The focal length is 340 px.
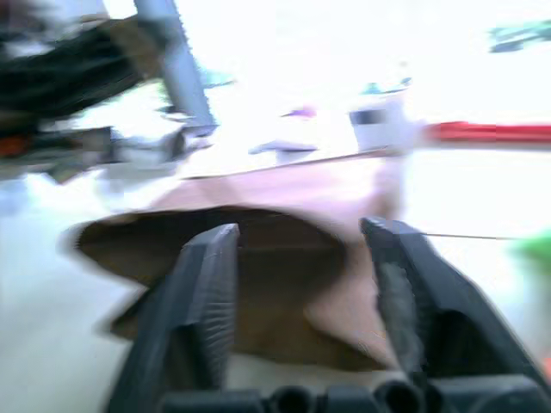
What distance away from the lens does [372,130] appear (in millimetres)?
429

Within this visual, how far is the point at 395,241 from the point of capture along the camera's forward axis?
0.078m

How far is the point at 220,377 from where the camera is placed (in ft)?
0.228

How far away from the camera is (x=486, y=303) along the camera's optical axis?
64 mm

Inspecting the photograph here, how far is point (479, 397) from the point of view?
5.4cm

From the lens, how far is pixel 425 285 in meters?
0.065

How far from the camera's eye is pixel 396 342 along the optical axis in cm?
7.8

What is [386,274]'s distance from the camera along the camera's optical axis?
83 millimetres

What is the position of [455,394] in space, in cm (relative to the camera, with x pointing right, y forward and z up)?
(3.0, 5.5, -3.1)

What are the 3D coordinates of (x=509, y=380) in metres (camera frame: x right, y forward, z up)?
(0.039, 0.056, -0.029)

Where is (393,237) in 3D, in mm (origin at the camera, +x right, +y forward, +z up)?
(29, 80, -7)

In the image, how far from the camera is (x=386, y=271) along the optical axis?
0.083 meters
